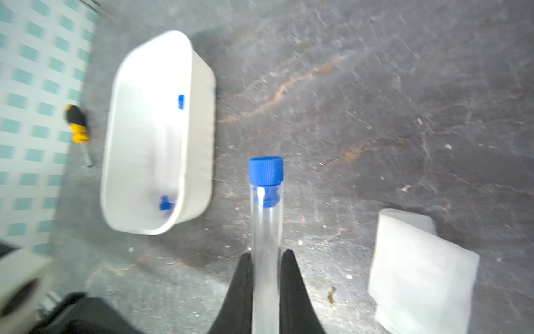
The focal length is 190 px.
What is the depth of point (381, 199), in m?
0.182
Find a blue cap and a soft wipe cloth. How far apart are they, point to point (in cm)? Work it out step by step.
Blue cap: at (266, 167), depth ≈ 8.4 cm
Soft wipe cloth: at (423, 270), depth ≈ 15.9 cm
Gap in the image plane ≈ 16.0 cm
Depth gap = 15.9 - 8.4 = 7.5 cm
Straight-line distance = √(gap in the image plane² + depth gap²) = √(16.0² + 7.5²) = 17.7 cm
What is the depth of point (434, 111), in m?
0.173
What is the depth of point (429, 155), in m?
0.171
